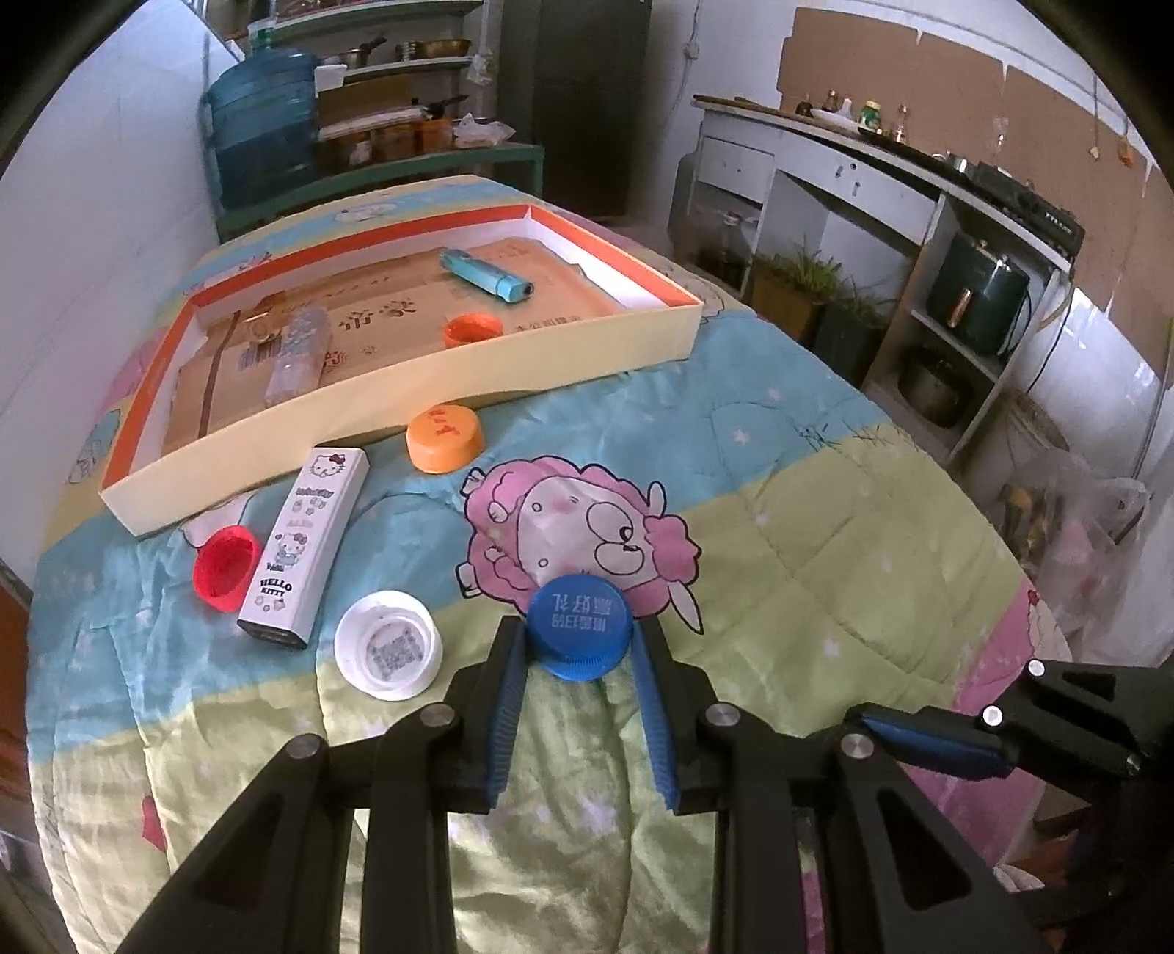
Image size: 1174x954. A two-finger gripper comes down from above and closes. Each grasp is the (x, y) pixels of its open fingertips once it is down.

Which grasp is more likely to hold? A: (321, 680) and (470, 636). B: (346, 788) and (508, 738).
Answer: A

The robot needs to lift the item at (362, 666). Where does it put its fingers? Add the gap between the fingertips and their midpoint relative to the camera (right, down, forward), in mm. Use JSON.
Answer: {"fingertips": [[324, 706], [459, 597]], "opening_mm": 53, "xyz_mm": [-55, 40, 117]}

